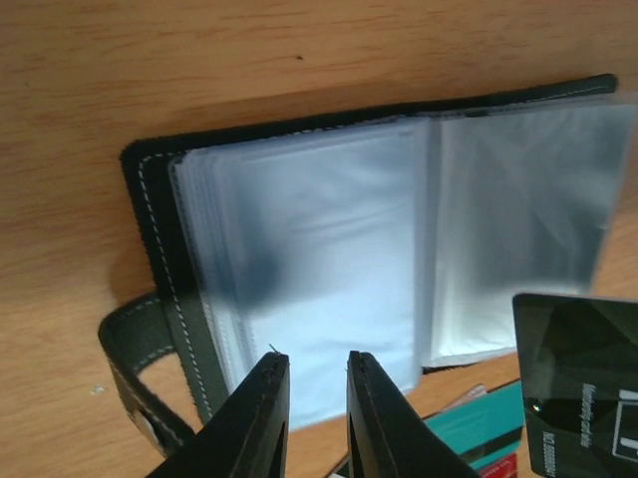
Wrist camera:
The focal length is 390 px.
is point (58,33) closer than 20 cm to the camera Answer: yes
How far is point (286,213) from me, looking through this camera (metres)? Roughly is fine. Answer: Close to 0.10 m.
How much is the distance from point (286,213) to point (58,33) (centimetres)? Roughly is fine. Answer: 6 cm or so.
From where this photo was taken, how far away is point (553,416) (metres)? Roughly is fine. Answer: The camera is 0.10 m from point (553,416).
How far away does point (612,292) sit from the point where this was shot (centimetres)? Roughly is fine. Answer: It's roughly 19 cm from the lens.
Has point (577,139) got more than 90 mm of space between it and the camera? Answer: yes
